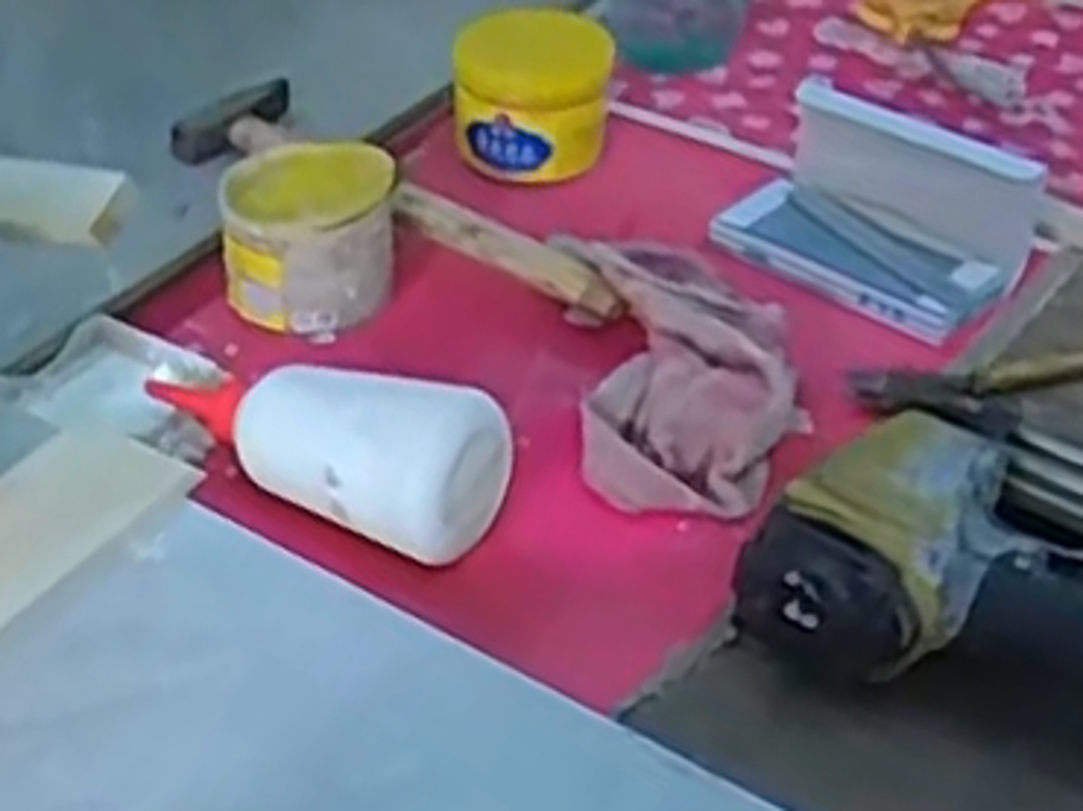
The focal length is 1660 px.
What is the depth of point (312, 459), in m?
0.618
